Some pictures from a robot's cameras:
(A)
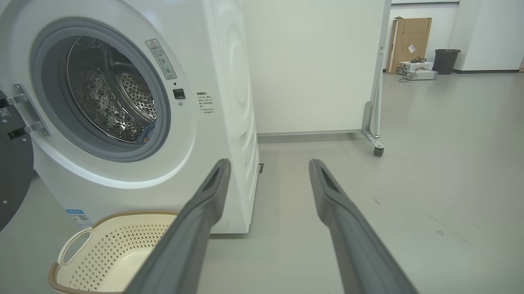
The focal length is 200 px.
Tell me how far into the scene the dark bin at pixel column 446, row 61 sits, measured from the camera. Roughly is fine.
2460mm
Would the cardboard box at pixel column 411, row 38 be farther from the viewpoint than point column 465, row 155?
Yes
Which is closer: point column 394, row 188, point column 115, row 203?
Point column 115, row 203
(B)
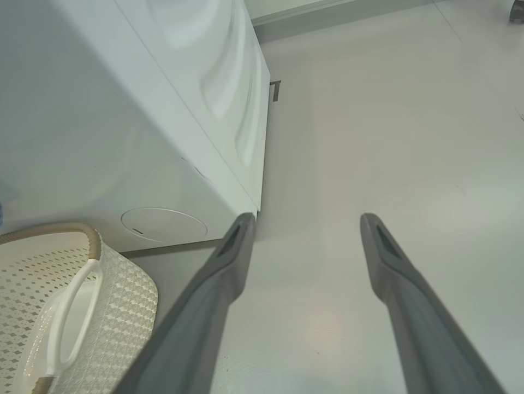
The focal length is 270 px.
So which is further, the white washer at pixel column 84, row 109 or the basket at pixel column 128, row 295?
The basket
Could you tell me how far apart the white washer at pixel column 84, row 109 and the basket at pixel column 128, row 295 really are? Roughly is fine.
234mm
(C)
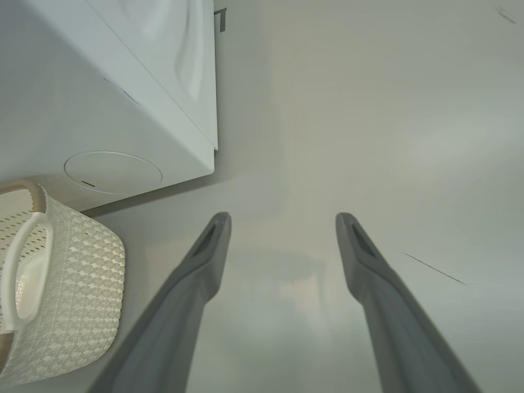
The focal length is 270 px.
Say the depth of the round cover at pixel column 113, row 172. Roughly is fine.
344mm
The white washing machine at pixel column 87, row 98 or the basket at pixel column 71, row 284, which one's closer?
The white washing machine
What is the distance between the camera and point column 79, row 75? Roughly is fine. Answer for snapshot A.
520mm
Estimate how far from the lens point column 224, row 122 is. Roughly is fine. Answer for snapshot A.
421mm
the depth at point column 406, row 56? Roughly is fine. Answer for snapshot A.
2732mm
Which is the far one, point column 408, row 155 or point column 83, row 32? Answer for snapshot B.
Point column 408, row 155
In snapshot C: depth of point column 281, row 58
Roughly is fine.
469mm
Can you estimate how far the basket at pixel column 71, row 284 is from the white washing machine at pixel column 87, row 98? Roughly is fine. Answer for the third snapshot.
199mm
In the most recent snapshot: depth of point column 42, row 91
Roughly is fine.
237mm
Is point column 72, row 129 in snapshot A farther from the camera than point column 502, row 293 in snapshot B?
Yes
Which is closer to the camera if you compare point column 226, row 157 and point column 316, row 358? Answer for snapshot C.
Point column 316, row 358
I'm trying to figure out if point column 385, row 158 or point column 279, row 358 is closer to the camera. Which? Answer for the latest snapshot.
Point column 279, row 358
